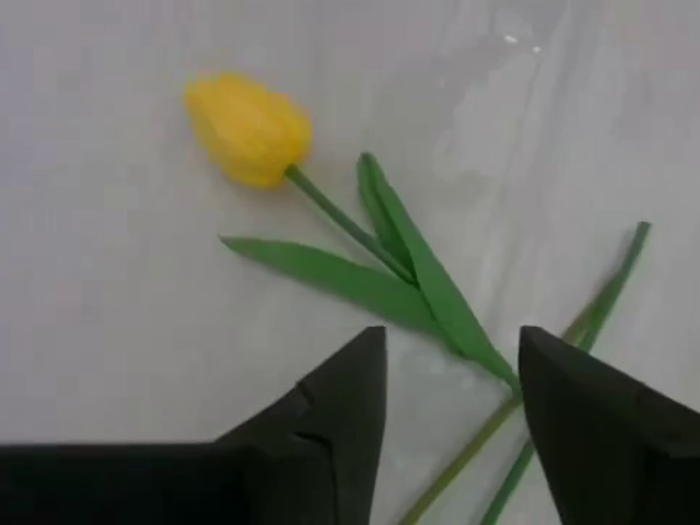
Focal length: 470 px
Query: I'm aiming for the yellow bud: left or right from here?
Result: My answer: left.
Query: In the wrist view, how should the gripper be shifted to sit in line with the green stem, in metres?
Result: 0.021 metres right and 0.068 metres down in the gripper's frame.
Query: Measure how far the yellow bud sits above or below the gripper's centerline in the wrist view. Use metres.
Result: 0.042 metres up in the tool frame.
